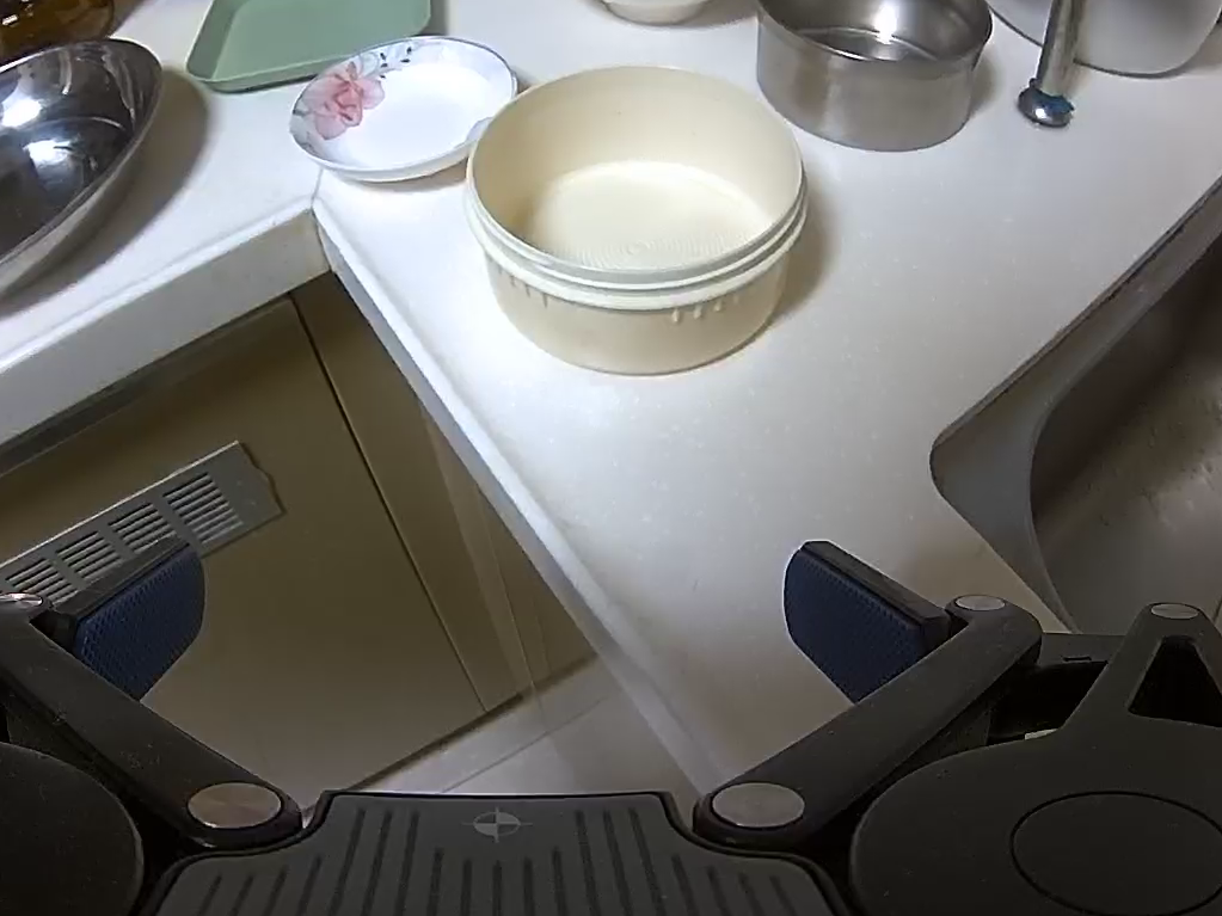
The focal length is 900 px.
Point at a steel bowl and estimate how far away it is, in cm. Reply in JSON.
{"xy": [8, 173], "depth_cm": 43.7}
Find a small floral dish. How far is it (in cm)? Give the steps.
Position in the image: (393, 114)
Edge pixels: (293, 137), (515, 82)
Apparent span = √((515 − 293)² + (137 − 82)²) = 229 px
Actual span ≈ 10.2 cm
Depth = focal length × actual span ÷ apparent span = 900 × 10.2 ÷ 229 = 40.1 cm
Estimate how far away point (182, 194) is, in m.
0.401
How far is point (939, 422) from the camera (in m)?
0.268
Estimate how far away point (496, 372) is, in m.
0.305
